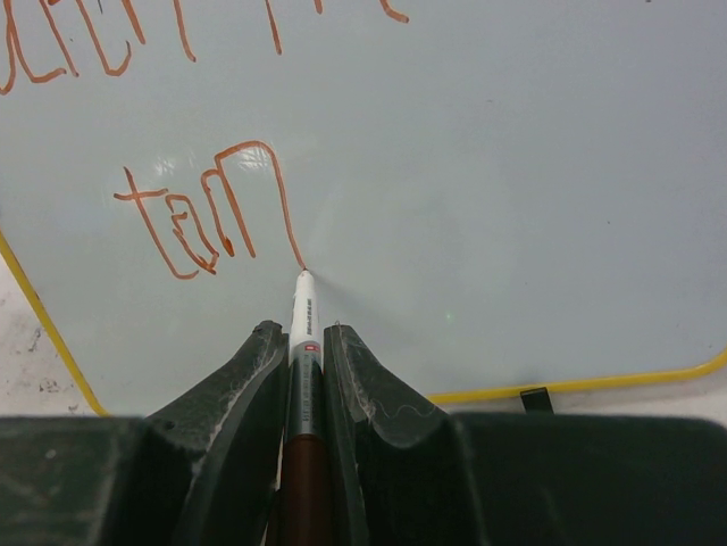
Q1. Which object has the greater depth, pixel (510,163) or the white marker @ (304,307)?
A1. pixel (510,163)

Q2. does pixel (419,143) sit further than 0.09m away from the lens
Return a boolean.
A2. true

Q3. For this image, determine the depth of pixel (236,163).
A3. ~0.210m

Q4. Which of these two is further from the camera: pixel (621,484), pixel (369,82)?
A4. pixel (369,82)

Q5. what depth is pixel (83,209) at
A5. ~0.223m

Q6. Is pixel (445,179) more than 0.16m from where the picture was taken? Return a boolean.
A6. true

